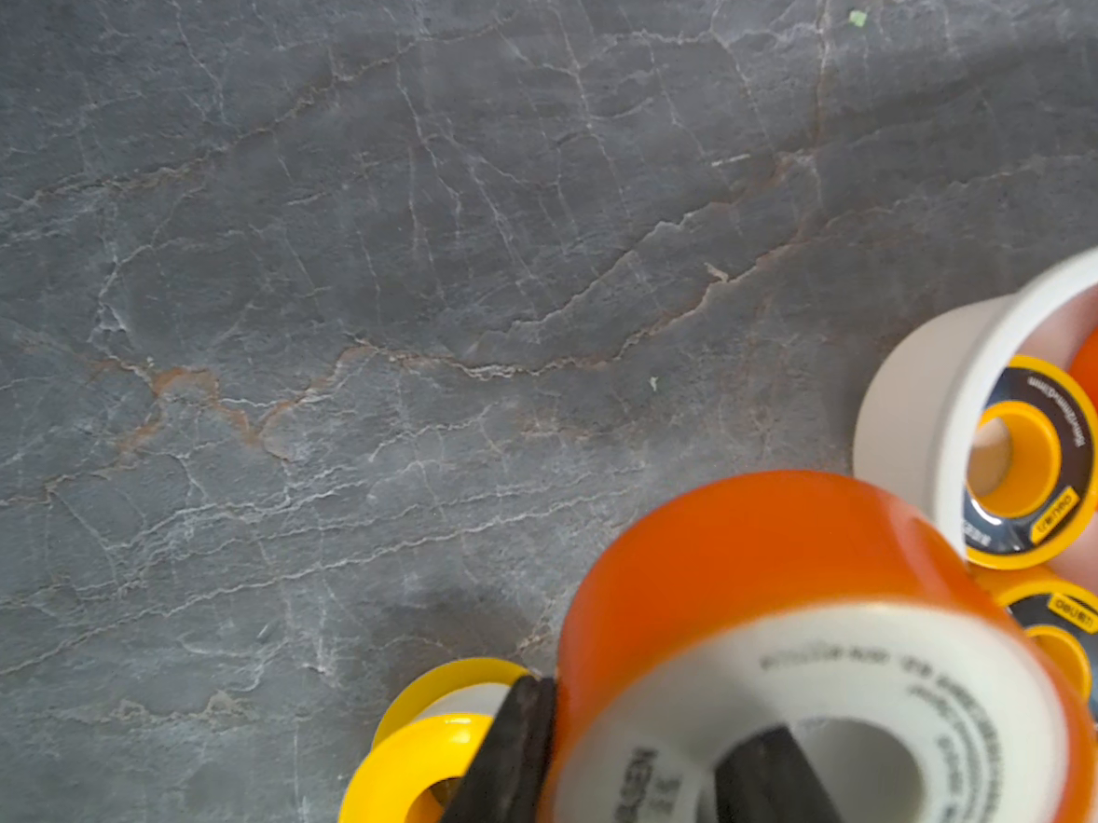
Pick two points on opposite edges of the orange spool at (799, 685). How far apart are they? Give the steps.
Actual span ≈ 6.2 cm
Endpoints: (559, 685), (1063, 685)
Span in the image = 1063 − 559 = 504 px
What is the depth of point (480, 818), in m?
0.064
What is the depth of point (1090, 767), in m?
0.080
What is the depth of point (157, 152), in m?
0.165
